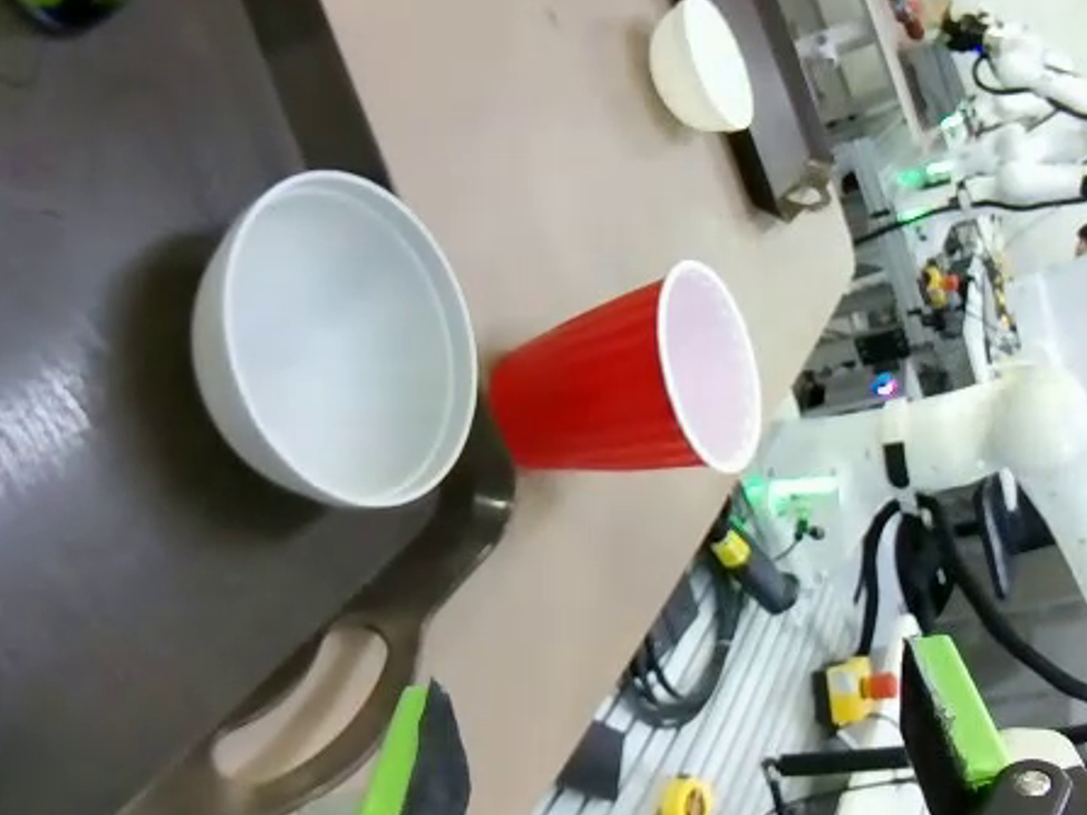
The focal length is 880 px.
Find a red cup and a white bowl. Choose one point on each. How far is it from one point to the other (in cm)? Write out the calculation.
Red cup: at (640, 380), depth ~ 35.9 cm
White bowl: at (334, 349), depth ~ 30.7 cm
Gap across the image ~ 11.2 cm
Depth gap = 35.9 - 30.7 = 5.2 cm
Distance = sqrt(gap across the image**2 + depth gap**2) = sqrt(11.2**2 + 5.2**2) = 12.3 cm
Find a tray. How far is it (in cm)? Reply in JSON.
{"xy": [91, 587], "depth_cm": 21.7}
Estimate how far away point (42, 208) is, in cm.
22.6
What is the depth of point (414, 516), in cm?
35.1
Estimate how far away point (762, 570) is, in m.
0.905
